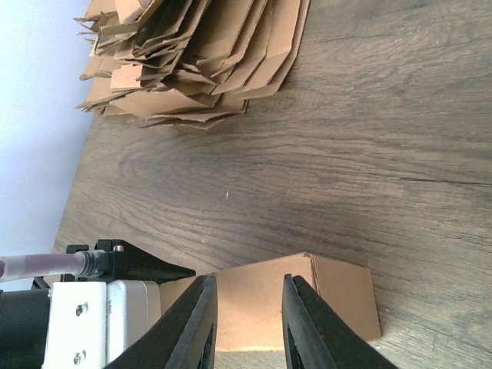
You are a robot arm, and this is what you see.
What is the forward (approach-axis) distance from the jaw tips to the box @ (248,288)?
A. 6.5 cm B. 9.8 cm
A
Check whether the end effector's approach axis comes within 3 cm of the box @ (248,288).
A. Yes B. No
B
